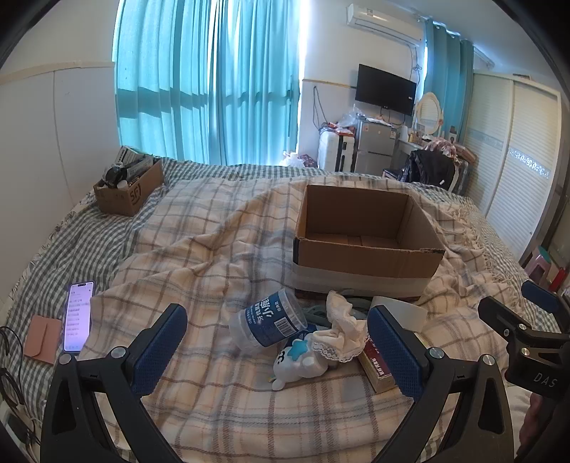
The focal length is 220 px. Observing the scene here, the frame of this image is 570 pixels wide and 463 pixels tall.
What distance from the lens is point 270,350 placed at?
0.894ft

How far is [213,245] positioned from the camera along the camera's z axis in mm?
415

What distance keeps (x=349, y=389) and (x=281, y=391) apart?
7.5 centimetres

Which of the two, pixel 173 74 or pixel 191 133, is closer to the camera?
pixel 173 74

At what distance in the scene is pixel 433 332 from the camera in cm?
22.2

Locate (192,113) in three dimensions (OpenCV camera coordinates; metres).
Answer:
(-0.685, -1.055, 1.454)

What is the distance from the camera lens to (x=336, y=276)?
0.935ft

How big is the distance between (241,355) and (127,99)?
3.721ft

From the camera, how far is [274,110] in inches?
81.40

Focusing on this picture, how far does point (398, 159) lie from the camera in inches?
79.10

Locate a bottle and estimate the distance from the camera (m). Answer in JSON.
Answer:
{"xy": [267, 322], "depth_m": 0.247}

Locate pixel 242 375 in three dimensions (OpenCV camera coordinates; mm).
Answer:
(-41, 161, 230)

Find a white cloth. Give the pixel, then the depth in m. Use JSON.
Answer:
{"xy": [342, 329], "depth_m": 0.228}

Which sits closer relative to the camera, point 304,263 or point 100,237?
point 304,263

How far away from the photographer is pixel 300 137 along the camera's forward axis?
2.170 metres

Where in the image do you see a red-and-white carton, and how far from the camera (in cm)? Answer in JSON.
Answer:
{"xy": [376, 369], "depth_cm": 17.9}

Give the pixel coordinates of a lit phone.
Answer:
[77,317]

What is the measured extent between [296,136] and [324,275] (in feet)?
7.407

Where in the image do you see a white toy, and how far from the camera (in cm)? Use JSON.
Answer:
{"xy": [298, 363], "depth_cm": 20.4}

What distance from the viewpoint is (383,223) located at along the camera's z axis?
0.417 metres

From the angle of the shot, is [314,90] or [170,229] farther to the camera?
[314,90]

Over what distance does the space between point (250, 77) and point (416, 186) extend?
2.042 metres
